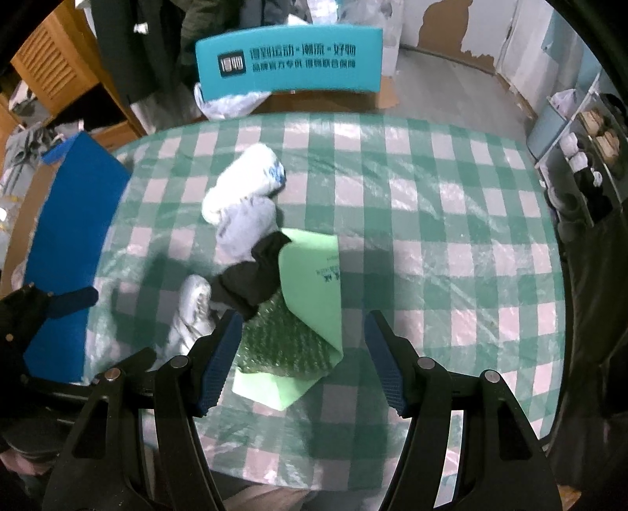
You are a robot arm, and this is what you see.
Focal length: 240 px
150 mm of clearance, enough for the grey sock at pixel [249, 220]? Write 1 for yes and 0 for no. 1
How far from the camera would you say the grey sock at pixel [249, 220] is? It's roughly 19.6 cm from the lens.
